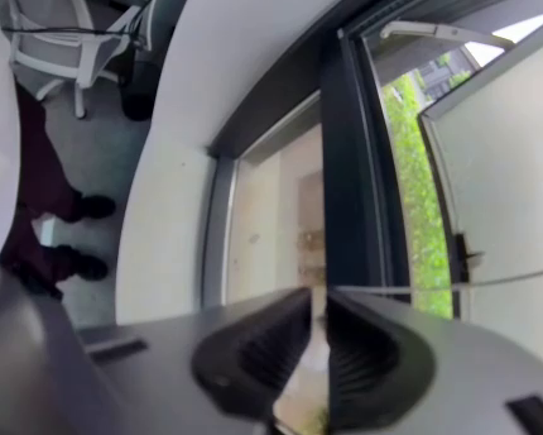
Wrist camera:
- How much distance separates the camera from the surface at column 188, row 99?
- 52.8 cm
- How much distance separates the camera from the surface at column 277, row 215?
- 82.4 cm
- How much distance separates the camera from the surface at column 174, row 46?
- 35.0 cm
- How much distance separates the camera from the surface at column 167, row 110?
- 58.2 cm
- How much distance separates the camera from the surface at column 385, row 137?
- 18.0 cm
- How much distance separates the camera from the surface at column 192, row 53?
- 37.2 cm
